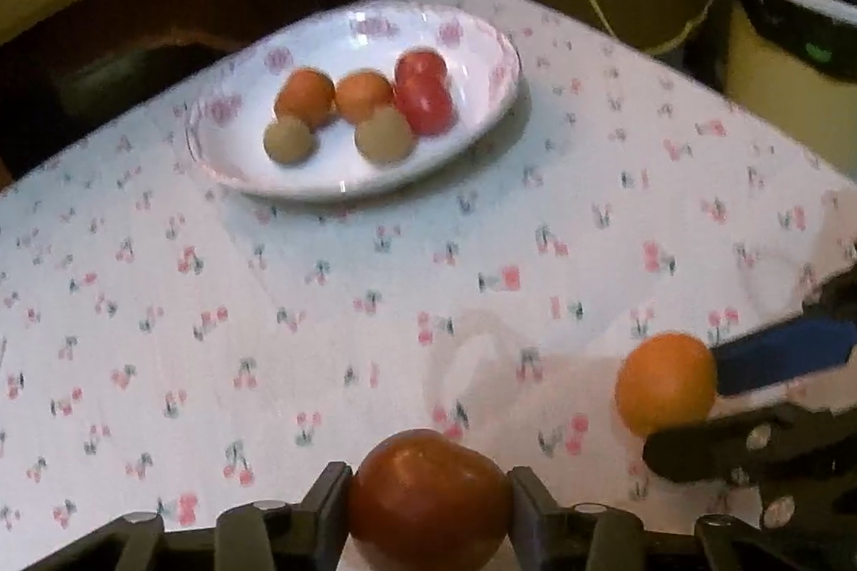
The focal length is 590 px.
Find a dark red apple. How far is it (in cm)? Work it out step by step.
Location: (430, 508)
Edge pixels: (353, 478), (496, 550)
Size in the image = √((496 - 353)² + (550 - 478)²) = 160 px
Real size ≈ 3.7 cm
Distance from the camera = focal length · real size / size in the image = 590 · 3.7 / 160 = 13.6 cm
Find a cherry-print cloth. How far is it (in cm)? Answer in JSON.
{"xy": [129, 335], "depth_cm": 25.3}
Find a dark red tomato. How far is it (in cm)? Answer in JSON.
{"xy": [421, 98], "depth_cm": 28.0}
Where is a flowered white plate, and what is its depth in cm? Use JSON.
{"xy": [231, 112], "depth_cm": 31.6}
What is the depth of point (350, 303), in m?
0.248
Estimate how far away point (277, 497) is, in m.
0.201
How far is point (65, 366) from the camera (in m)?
0.247
